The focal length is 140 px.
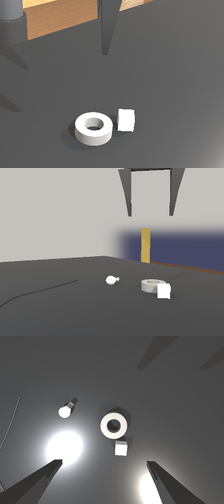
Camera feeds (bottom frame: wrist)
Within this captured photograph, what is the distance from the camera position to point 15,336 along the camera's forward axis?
0.290 m

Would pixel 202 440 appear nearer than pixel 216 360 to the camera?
No

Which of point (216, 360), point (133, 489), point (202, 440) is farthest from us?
point (133, 489)

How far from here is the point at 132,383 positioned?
306 mm

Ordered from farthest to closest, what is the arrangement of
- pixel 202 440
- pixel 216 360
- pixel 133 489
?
pixel 133 489 > pixel 202 440 > pixel 216 360

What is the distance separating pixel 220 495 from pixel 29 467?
1.653 feet

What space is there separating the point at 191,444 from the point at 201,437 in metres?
0.028

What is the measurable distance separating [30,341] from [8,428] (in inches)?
8.16

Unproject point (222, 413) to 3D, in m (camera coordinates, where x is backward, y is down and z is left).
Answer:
(-0.317, -0.014, -0.258)

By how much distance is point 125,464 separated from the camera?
343 millimetres

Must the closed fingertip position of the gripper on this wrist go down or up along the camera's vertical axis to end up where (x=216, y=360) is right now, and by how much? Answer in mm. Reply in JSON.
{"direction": "up", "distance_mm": 176}

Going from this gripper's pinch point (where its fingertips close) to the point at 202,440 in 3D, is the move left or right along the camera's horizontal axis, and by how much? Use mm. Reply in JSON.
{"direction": "right", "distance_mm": 228}

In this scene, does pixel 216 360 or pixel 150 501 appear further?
pixel 150 501

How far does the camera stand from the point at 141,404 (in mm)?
314

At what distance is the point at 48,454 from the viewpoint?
1.115ft

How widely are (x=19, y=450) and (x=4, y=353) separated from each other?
0.740ft

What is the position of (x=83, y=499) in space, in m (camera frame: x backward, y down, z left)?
(-0.363, 0.214, 0.076)

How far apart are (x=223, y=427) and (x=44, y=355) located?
44.4 cm

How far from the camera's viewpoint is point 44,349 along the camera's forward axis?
29.4 centimetres

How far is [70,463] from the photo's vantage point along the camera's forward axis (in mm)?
344

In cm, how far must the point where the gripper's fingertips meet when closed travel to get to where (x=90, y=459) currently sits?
20.7

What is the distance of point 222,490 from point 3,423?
0.580m

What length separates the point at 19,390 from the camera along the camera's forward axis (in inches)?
12.23

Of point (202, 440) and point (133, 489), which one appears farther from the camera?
point (133, 489)

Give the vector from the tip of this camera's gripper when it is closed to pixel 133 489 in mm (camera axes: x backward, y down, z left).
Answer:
(-210, 138, -64)

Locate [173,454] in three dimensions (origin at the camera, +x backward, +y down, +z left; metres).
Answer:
(-0.337, 0.085, -0.153)

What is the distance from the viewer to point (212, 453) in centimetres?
33.5
